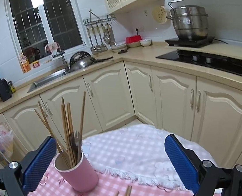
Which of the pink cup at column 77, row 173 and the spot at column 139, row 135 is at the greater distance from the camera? the spot at column 139, row 135
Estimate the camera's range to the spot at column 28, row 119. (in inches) about 40.5 inches
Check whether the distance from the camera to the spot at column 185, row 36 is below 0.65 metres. no
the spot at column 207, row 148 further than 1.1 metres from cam no
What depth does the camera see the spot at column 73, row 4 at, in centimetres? about 140.5 centimetres
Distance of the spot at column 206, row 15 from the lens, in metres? about 0.677 metres
